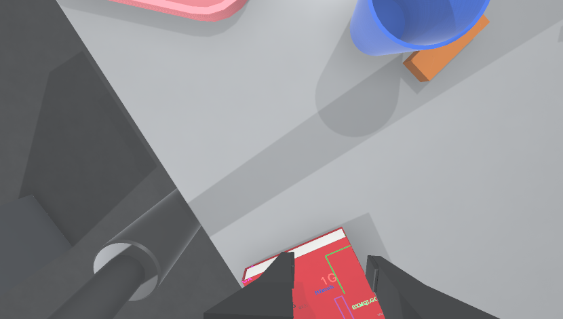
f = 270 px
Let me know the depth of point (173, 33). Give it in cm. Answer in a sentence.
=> Point (173, 33) sits 30.1 centimetres from the camera.
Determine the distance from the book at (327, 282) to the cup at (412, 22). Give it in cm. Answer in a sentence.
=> Between the book at (327, 282) and the cup at (412, 22), the distance is 30.8 centimetres.
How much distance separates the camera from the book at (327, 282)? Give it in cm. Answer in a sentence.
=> The range from the camera to the book at (327, 282) is 33.2 centimetres.
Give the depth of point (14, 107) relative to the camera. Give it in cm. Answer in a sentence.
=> Point (14, 107) has a depth from the camera of 106.4 centimetres.
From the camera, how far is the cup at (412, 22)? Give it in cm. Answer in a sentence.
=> The distance between the lens and the cup at (412, 22) is 27.4 centimetres.
